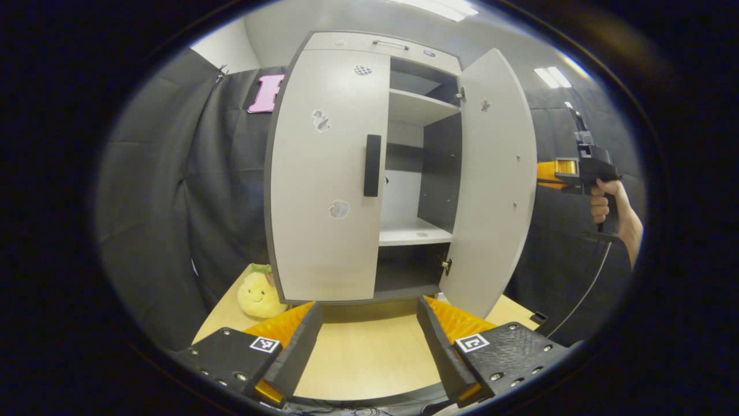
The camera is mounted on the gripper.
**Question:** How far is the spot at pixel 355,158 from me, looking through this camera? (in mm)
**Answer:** The camera is 404 millimetres from the spot at pixel 355,158.

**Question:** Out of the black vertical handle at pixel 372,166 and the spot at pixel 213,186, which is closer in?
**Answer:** the black vertical handle at pixel 372,166

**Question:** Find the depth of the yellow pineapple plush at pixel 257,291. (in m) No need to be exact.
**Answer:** Roughly 0.48 metres.

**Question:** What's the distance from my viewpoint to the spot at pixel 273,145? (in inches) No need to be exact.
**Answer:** The camera is 14 inches from the spot at pixel 273,145.

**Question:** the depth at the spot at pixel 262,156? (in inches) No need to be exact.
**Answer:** About 30 inches.

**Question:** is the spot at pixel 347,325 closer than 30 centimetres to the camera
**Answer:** no

